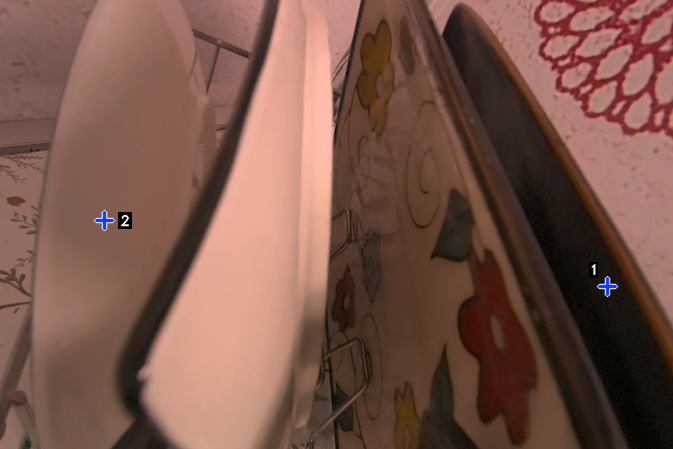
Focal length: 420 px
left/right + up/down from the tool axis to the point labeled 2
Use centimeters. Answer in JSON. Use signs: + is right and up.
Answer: {"right_cm": -4.6, "up_cm": 3.6}
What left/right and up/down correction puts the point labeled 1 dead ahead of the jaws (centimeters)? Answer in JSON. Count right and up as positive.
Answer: {"right_cm": 8.6, "up_cm": 1.6}
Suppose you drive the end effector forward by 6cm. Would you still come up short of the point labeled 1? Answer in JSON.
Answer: {"answer": false}
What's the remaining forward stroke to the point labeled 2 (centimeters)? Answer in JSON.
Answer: {"answer_cm": 2.8}
